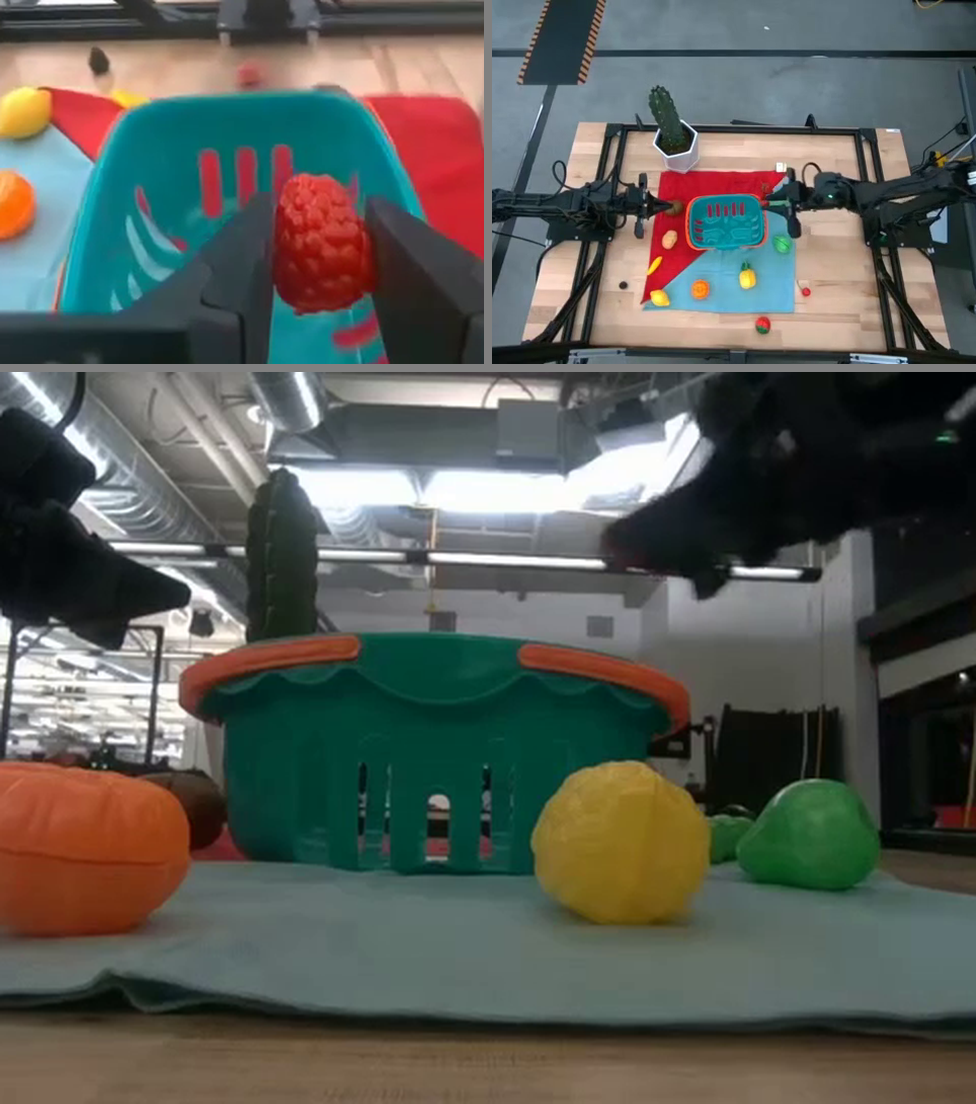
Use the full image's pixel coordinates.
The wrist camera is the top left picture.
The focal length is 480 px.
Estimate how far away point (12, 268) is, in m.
0.328
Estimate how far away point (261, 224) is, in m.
0.090
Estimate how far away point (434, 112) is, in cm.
46.1
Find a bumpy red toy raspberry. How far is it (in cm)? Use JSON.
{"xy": [317, 243], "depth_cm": 9.9}
